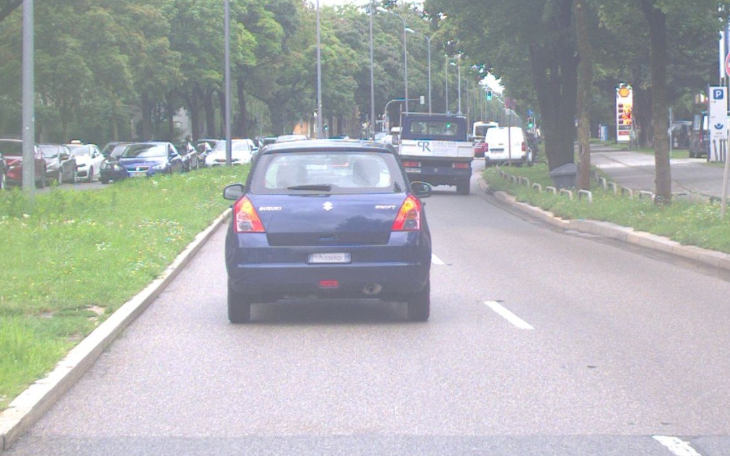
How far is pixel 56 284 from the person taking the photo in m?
20.8

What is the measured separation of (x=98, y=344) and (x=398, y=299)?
2.64 meters

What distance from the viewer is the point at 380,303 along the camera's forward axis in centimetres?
1762

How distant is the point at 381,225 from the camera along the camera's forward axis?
17066 millimetres

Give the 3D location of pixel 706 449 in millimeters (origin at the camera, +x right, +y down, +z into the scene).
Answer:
(1728, 1116, 11111)

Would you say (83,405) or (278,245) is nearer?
(83,405)

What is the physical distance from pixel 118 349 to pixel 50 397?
3.20 metres

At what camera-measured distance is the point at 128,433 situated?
11.4 m

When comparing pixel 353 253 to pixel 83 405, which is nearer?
pixel 83 405

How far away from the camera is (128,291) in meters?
20.1

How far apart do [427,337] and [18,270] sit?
627 centimetres

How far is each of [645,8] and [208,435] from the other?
84.5 feet

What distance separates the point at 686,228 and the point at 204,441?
2035 centimetres

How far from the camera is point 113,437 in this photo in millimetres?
11313

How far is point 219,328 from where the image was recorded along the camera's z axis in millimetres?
17412

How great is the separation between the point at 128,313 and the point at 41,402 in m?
6.41

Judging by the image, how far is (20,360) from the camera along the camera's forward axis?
1332cm

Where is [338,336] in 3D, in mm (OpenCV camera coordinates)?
(-203, 829, 17001)

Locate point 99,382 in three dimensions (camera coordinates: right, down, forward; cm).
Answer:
(-165, 95, 1372)

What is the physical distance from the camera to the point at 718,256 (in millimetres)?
26394
